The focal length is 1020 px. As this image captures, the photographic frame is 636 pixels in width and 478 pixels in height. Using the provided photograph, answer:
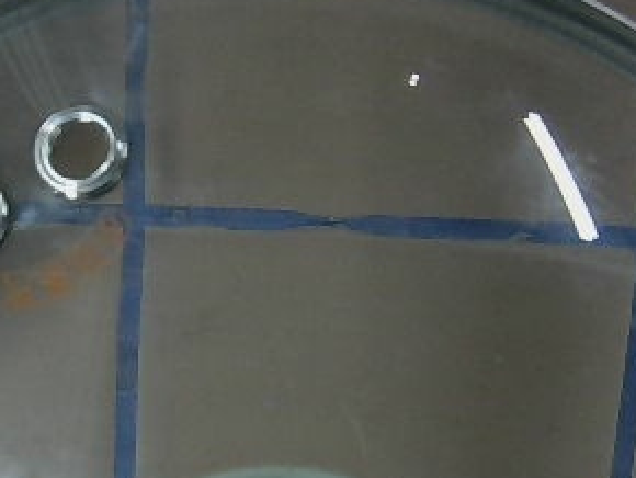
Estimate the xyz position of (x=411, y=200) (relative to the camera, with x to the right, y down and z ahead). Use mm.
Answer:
(41, -17, 472)

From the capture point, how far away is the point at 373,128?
18.25 inches

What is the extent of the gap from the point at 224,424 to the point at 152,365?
0.145 feet

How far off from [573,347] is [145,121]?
221mm

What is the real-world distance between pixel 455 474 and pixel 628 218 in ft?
0.46

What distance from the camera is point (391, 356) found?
1.569ft

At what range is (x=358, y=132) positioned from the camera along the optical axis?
0.46 metres

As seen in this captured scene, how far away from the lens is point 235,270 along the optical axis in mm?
469

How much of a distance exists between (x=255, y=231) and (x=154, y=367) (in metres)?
0.08

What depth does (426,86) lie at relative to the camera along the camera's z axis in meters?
0.46

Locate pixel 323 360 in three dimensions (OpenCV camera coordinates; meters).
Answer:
(0.003, 0.057, 0.475)

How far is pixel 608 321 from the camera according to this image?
1.597 ft

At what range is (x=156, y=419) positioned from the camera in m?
0.47

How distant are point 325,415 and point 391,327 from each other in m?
0.05

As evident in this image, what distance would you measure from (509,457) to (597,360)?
2.36 inches

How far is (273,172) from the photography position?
463 millimetres

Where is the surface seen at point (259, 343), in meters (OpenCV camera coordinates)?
(-0.027, 0.048, 0.472)

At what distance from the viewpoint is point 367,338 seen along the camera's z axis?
47.6cm
